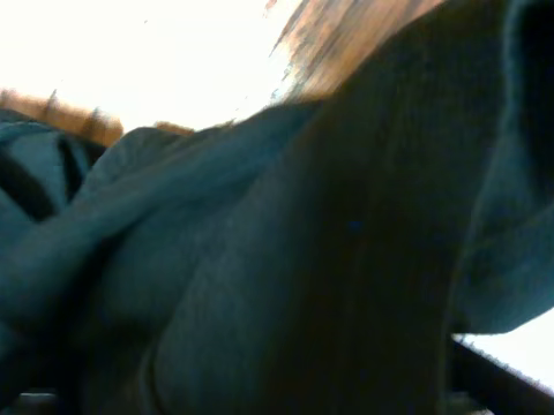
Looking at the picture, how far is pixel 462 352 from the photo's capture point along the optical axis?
0.079 meters

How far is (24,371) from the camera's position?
2.61 inches

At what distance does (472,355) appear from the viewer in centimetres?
7.6

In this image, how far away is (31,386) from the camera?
6.9 cm

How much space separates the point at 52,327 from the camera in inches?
3.70
